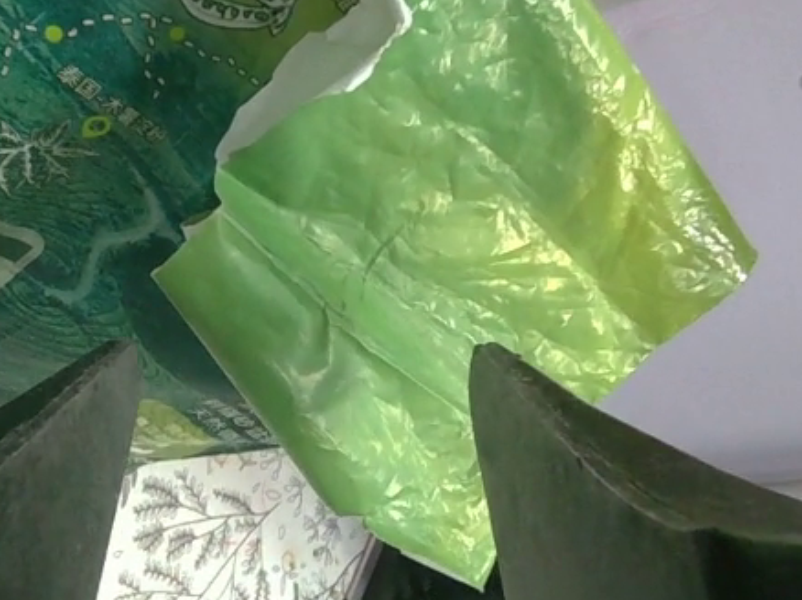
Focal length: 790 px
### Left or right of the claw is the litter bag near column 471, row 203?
Right.

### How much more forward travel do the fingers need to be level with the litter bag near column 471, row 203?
1.1 in.

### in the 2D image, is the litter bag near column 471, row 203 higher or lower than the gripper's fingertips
Higher.

